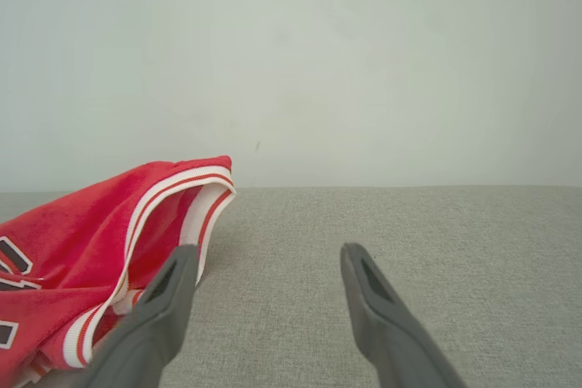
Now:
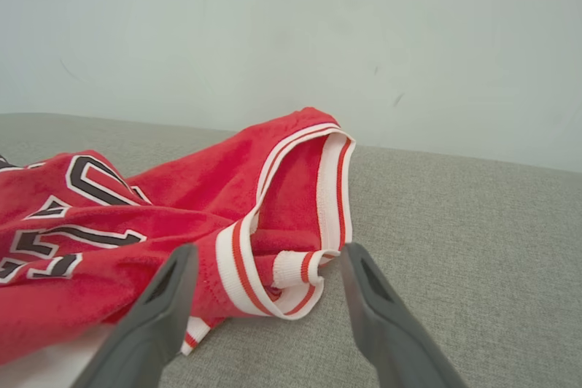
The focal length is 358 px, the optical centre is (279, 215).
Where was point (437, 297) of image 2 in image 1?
[250, 299]
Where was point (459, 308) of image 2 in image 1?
[265, 304]
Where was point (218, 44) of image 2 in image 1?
[91, 113]
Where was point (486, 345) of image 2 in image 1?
[281, 327]
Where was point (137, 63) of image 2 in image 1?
[15, 136]
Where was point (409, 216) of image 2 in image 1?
[242, 241]
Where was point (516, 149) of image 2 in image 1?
[359, 174]
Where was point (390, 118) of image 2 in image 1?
[255, 162]
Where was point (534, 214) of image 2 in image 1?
[340, 223]
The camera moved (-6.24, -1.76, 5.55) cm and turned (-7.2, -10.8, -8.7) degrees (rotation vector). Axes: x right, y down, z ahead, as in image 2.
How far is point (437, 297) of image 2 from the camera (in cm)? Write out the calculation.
Match in image 1: (250, 299)
Lens distortion: small
Without the rotation = (250, 299) rotated by (7.2, 10.8, 8.7) degrees = (309, 253)
Shift in x = 309 - 437 = -128 px
Pixels from centre = 309 - 279 = 30 px
Depth = (focal length · move right - pixels from centre · move ahead) / shift = (358 · (-6.24) - 30 · 5.55) / (-128) = (-2233.92 - 166.5) / (-128) = -2400.42 / (-128) = 18.8 cm
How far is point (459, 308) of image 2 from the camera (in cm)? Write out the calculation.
Match in image 1: (265, 304)
Lens distortion: small
Without the rotation = (265, 304) rotated by (7.2, 10.8, 8.7) degrees = (322, 260)
Shift in x = 322 - 459 = -137 px
Pixels from centre = 322 - 279 = 43 px
Depth = (focal length · move right - pixels from centre · move ahead) / shift = (358 · (-6.24) - 43 · 5.55) / (-137) = (-2233.92 - 238.65) / (-137) = -2472.57 / (-137) = 18.0 cm
